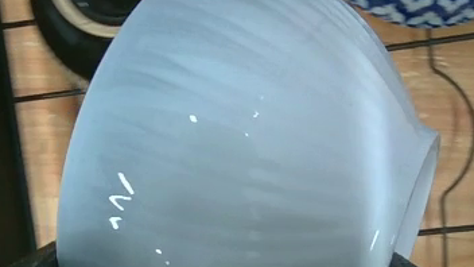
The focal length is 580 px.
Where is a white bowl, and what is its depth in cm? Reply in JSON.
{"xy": [234, 177], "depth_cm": 11.2}
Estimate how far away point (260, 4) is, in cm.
12.2
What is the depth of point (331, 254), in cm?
11.9
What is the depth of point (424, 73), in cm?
29.7
